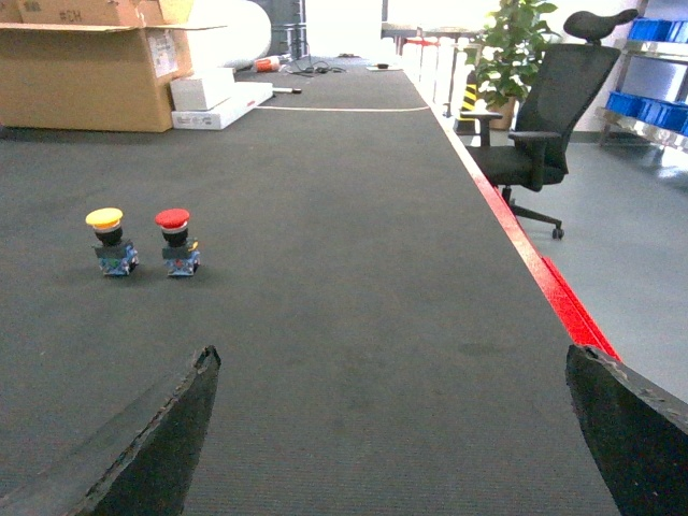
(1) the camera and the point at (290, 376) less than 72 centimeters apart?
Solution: Yes.
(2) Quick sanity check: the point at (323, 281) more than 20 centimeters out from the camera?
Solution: Yes.
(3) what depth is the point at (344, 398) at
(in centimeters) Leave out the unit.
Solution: 37.0
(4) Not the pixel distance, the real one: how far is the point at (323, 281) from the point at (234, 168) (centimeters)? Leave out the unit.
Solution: 48.0
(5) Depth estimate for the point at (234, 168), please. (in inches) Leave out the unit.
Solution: 35.5
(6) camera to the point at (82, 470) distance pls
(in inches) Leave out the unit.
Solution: 2.5
